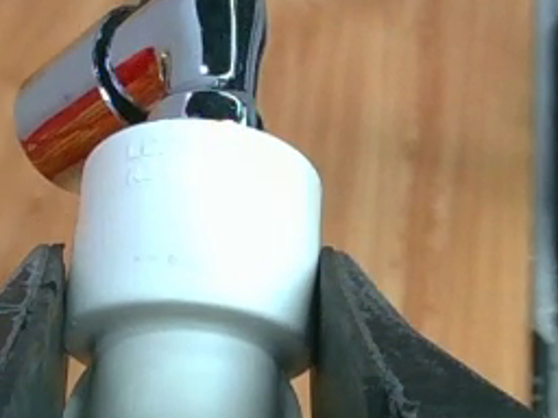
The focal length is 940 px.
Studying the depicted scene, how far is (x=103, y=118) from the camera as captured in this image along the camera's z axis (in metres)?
0.170

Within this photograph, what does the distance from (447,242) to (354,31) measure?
6.09 inches

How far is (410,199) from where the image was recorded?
0.531m

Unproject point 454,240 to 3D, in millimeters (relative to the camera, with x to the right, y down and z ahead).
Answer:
(94, 16, 522)

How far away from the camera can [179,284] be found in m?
0.122

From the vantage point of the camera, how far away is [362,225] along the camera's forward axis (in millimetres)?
511

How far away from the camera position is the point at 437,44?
60.8 centimetres

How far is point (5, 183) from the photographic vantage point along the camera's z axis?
18.12 inches

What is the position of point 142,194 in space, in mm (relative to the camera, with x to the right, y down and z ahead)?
(-19, -2, 129)

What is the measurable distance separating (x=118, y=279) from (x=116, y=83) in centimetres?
5.7

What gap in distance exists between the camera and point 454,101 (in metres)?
0.584

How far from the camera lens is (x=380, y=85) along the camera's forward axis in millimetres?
573

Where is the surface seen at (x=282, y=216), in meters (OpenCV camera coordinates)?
(0.000, 0.001, 0.133)

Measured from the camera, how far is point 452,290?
1.653 feet
